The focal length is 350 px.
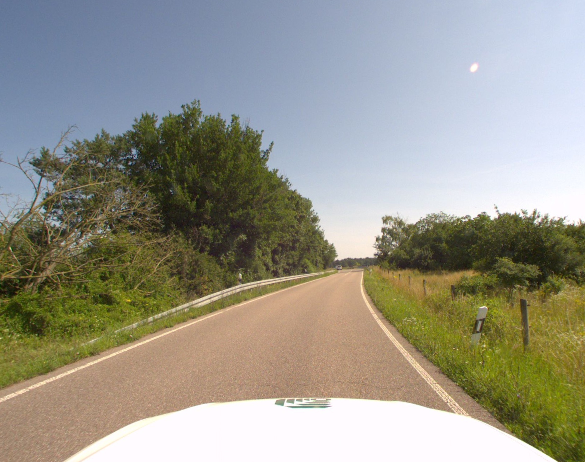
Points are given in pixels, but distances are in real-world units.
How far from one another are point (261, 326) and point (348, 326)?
7.40 feet

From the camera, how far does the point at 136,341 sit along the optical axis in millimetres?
7266

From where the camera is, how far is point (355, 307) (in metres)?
12.7

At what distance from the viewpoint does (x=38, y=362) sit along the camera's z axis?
17.0 feet

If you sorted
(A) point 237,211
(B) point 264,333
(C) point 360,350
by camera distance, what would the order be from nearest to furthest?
(C) point 360,350
(B) point 264,333
(A) point 237,211

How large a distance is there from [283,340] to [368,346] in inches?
68.8

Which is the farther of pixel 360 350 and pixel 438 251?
pixel 438 251

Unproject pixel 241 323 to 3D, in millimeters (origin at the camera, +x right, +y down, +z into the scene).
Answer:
(-1410, 2527, 9403)

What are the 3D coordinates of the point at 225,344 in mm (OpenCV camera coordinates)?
(-1360, 2247, 6791)

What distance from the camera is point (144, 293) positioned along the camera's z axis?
1259cm

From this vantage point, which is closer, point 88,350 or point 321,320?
point 88,350

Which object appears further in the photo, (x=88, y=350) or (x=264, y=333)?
(x=264, y=333)

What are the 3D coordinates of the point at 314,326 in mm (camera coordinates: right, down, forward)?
(555, 2404, 8619)

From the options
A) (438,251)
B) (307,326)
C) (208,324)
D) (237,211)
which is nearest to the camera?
(307,326)

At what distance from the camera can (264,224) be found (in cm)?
2514

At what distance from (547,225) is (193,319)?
72.6ft

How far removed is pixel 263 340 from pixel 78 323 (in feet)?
17.0

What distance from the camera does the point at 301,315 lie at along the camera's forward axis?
35.1ft

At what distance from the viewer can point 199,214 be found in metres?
20.6

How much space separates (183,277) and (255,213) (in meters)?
5.62

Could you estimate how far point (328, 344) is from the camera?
21.9 feet

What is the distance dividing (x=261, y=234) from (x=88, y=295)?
16506mm

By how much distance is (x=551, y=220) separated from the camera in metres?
23.4
